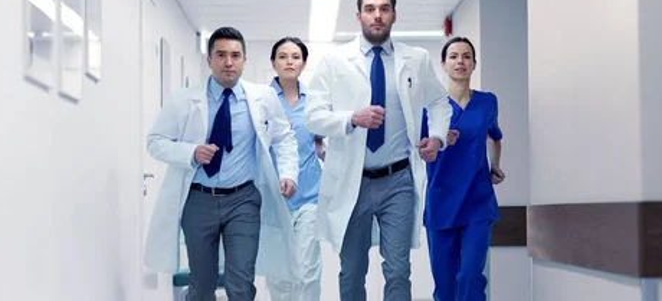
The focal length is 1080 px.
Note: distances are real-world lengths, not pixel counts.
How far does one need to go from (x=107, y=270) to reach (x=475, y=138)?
196cm

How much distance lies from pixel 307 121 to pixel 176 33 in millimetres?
4825

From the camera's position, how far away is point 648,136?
147 inches

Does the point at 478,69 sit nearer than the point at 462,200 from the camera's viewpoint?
No

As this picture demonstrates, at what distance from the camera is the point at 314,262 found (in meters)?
5.84

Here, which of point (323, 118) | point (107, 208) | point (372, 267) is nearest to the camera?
point (323, 118)

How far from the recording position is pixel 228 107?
510cm

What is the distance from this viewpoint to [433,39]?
11564 millimetres

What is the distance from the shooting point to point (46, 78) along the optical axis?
13.7ft

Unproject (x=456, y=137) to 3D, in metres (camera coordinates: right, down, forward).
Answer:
(0.61, -0.06, 5.21)

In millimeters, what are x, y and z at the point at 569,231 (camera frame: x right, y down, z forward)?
(1030, 349, 4651)

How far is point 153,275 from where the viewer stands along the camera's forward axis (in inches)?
283

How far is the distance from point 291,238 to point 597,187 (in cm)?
178

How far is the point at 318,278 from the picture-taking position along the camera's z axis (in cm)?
591

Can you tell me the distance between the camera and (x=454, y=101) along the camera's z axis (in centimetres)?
543

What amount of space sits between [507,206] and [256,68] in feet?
14.0

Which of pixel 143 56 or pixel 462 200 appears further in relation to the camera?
pixel 143 56

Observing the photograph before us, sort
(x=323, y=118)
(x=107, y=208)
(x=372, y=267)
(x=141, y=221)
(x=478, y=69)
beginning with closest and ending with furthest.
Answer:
1. (x=323, y=118)
2. (x=107, y=208)
3. (x=141, y=221)
4. (x=478, y=69)
5. (x=372, y=267)

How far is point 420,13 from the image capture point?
9.85 m

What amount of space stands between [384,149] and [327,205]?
13.5 inches

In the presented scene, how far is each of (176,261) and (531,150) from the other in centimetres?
186

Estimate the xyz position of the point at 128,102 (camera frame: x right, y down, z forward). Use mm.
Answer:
(-1190, -280, 6405)
